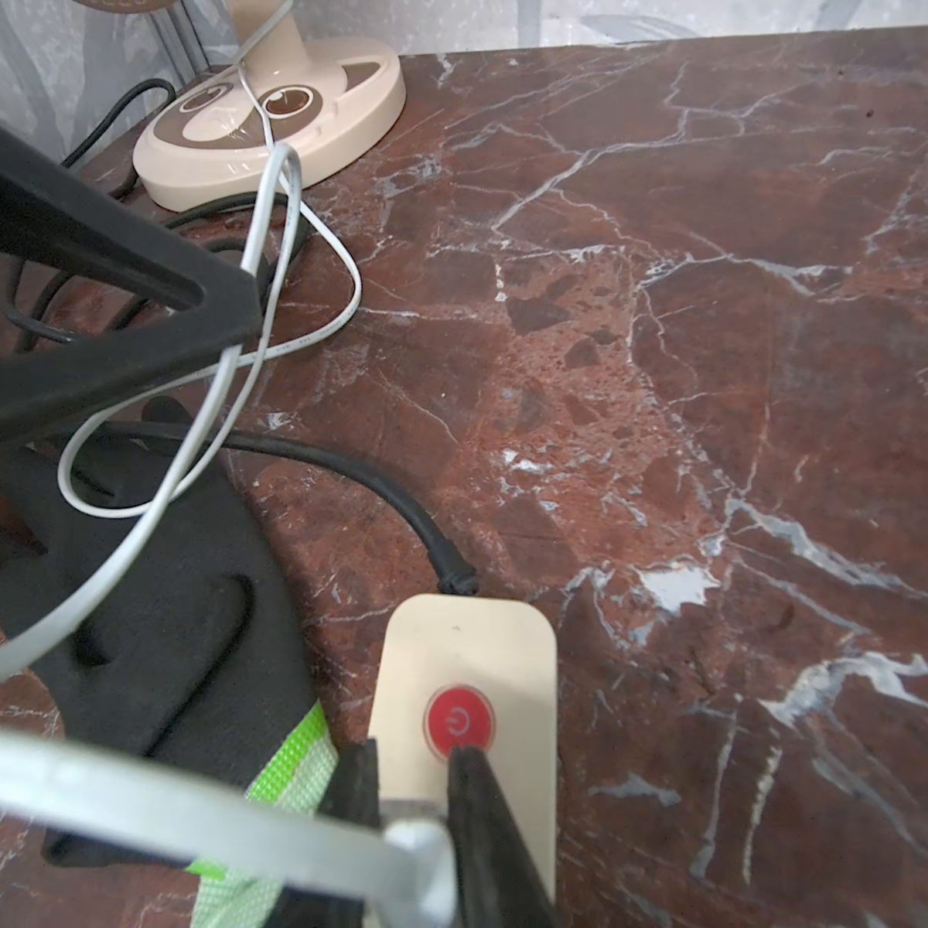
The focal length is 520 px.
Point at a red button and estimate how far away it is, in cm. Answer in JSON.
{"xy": [459, 710], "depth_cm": 12.9}
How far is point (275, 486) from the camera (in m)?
0.22
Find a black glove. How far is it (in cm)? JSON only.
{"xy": [175, 681], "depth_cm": 15.9}
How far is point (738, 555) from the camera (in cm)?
16.3
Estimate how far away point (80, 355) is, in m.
0.11
